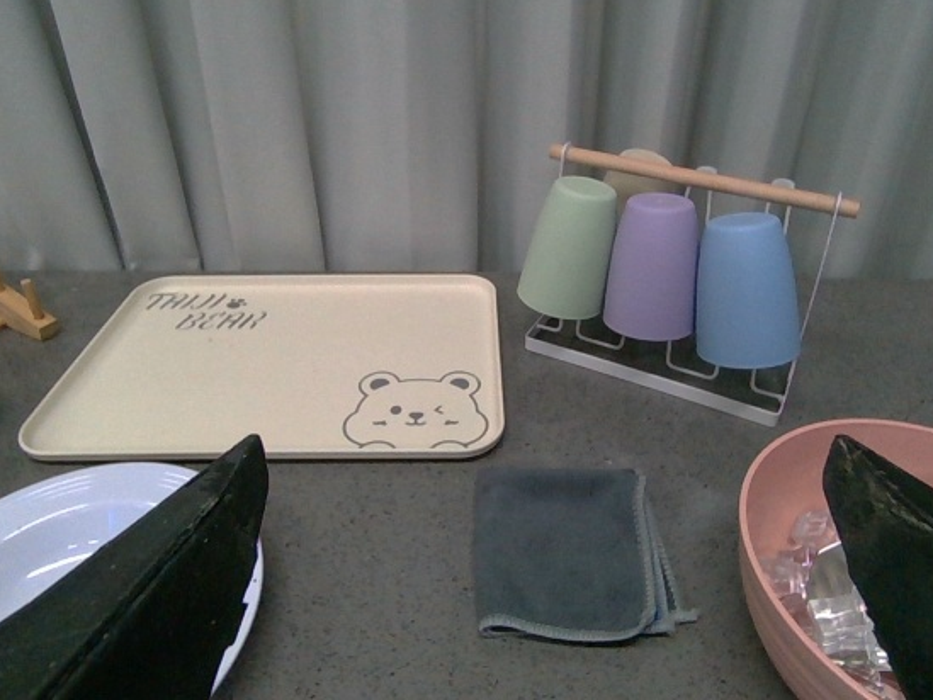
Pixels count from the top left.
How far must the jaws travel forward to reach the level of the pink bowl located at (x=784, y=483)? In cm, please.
around 22.0 centimetres
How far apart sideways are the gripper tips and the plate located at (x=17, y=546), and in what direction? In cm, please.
left: 29.2 centimetres
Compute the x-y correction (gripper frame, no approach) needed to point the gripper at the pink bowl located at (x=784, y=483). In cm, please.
right: 17.6 centimetres / down: 22.8 centimetres
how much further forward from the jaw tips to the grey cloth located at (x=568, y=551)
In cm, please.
around 21.9 centimetres
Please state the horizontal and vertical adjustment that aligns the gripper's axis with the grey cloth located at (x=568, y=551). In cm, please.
right: 5.0 centimetres / down: 28.7 centimetres
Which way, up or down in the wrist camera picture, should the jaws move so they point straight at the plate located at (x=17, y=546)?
down
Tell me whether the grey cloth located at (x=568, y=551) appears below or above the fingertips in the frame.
below
